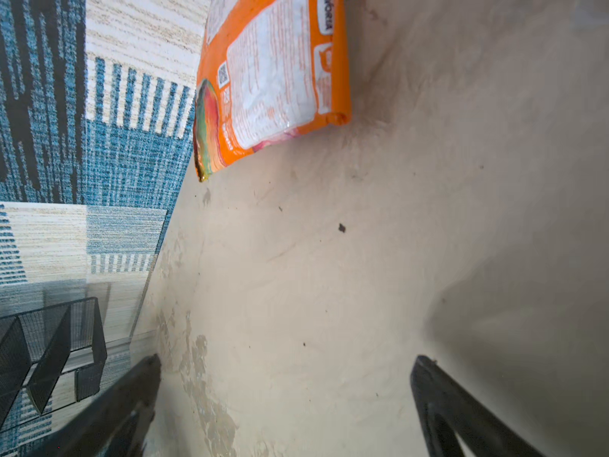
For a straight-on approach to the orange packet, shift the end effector 3 mm left and 95 mm up.
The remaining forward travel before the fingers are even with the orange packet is 89 mm.
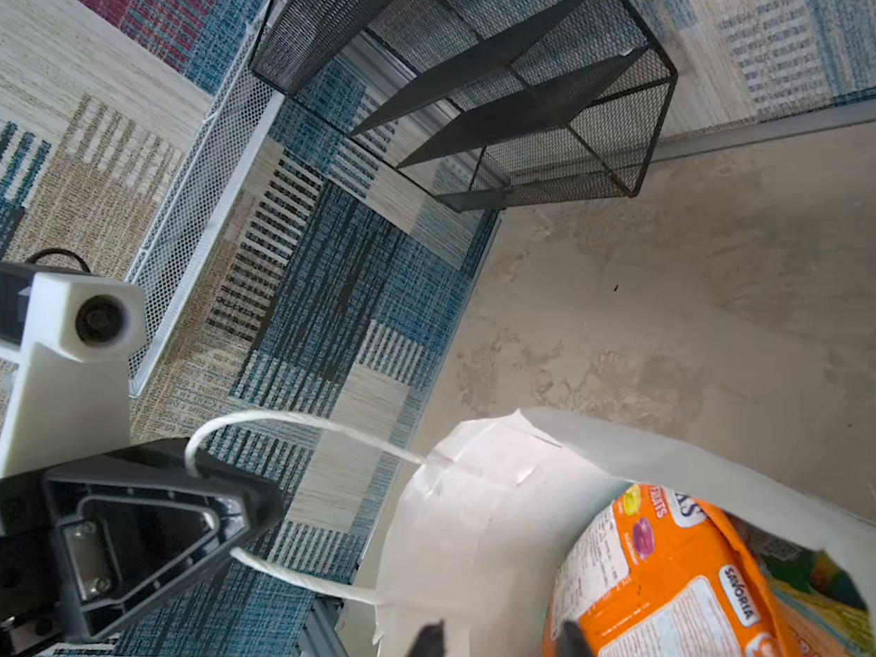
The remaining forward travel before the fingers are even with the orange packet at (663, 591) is 73 mm.
